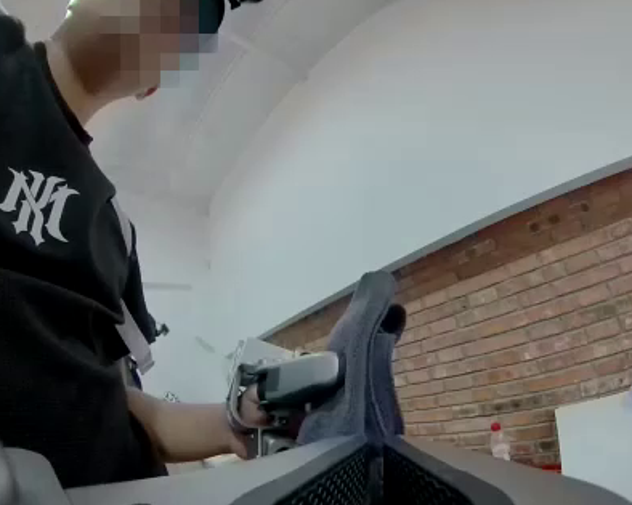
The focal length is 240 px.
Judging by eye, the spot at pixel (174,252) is 7.5 feet from the camera.
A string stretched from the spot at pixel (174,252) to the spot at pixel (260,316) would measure 3.8 feet.
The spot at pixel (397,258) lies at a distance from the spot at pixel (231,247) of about 6.1 feet.
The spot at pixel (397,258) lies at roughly 3.0 feet from the camera.
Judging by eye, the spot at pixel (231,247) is 7.9 feet from the camera.
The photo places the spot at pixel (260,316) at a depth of 5.8 feet.
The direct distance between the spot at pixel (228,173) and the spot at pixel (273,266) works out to 4.2 feet.
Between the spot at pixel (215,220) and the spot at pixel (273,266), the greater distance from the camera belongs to the spot at pixel (215,220).
